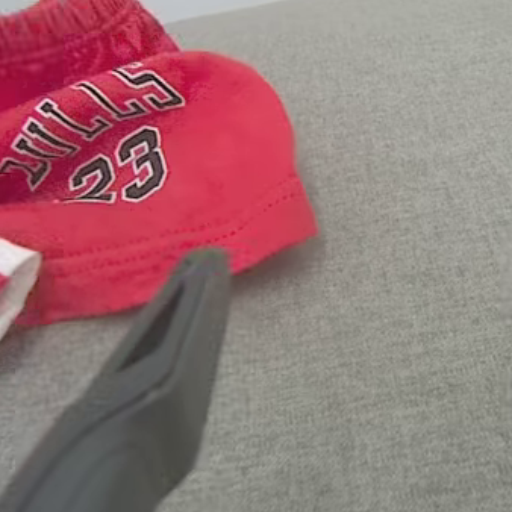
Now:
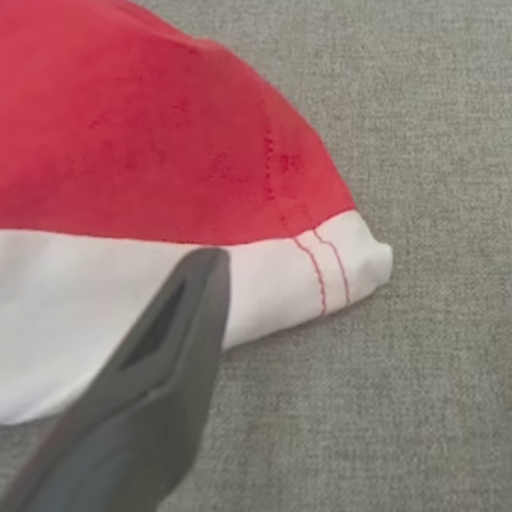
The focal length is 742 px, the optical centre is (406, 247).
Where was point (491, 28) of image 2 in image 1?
[351, 99]
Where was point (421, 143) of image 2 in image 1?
[300, 175]
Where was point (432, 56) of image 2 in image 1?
[307, 123]
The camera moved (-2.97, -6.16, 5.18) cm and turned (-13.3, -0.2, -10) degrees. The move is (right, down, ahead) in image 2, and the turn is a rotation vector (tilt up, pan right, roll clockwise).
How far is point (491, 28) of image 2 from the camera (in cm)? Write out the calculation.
Same point in image 1: (351, 99)
Lens distortion: small
With the camera's turn undone = (351, 99) rotated by (13.3, 0.2, 10) degrees = (394, -99)
Parallax in y = -99 - 28 = -127 px
Pixels from centre = -99 - 247 = -346 px
Depth = (focal length · move down - pixels from centre · move ahead) / parallax = (742 · (-6.16) - (-346) · 5.18) / (-127) = (-4570.72 - (-1792.28)) / (-127) = -2778.44 / (-127) = 21.9 cm
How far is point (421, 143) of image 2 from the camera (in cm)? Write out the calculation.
Same point in image 1: (300, 175)
Lens distortion: small
With the camera's turn undone = (300, 175) rotated by (13.3, 0.2, 10) degrees = (327, -24)
Parallax in y = -24 - 143 = -167 px
Pixels from centre = -24 - 247 = -271 px
Depth = (focal length · move down - pixels from centre · move ahead) / parallax = (742 · (-6.16) - (-271) · 5.18) / (-167) = (-4570.72 - (-1403.78)) / (-167) = -3166.94 / (-167) = 19.0 cm
